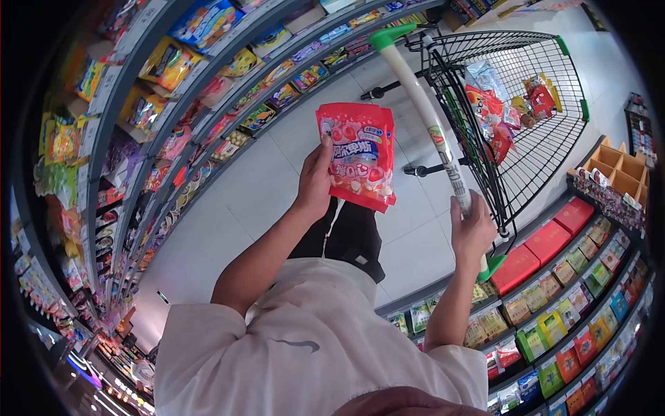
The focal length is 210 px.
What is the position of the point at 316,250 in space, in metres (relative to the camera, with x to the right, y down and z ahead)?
(-0.051, 0.095, 0.566)

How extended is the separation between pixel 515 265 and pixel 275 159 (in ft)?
5.548

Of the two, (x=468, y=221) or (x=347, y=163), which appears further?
(x=468, y=221)

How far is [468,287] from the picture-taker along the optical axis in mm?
327

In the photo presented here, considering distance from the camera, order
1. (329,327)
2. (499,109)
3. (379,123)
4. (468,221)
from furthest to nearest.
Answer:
(499,109) > (468,221) > (329,327) > (379,123)

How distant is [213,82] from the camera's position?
46.1cm

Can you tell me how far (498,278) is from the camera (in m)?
1.070

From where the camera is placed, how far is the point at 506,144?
1.849 feet

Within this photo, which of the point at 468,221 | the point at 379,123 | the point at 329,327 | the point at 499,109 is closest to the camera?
the point at 379,123

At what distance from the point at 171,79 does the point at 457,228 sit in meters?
0.677

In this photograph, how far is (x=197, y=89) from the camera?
0.367m

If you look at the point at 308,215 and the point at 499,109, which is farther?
the point at 499,109

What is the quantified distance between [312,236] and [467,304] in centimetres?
42.7

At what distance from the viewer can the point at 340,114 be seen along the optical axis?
0.260 m

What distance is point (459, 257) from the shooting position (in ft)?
1.084

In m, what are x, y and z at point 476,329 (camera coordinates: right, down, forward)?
(0.872, 0.710, 0.973)

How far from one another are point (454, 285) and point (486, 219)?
0.453 ft

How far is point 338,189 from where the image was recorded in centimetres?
32.2

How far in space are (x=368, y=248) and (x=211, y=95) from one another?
2.275ft

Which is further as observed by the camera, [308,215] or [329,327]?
[308,215]

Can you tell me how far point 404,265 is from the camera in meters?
1.415

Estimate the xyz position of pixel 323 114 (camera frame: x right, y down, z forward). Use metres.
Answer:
(-0.019, -0.146, 0.283)

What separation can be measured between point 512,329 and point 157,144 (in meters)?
1.763
